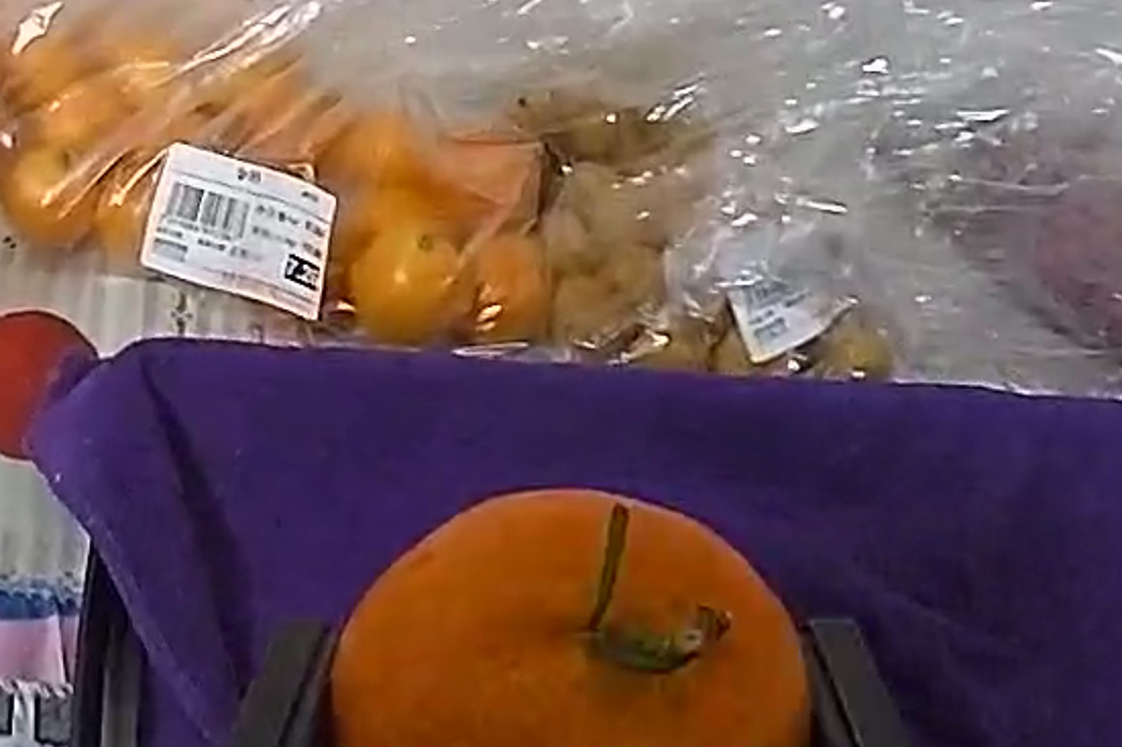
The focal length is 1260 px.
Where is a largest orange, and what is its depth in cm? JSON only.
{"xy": [569, 705], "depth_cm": 9.3}
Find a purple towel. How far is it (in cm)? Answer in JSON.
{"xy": [1078, 595], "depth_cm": 34.7}
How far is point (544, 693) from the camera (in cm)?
9.3
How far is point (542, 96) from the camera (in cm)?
36.7
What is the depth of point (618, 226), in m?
0.366
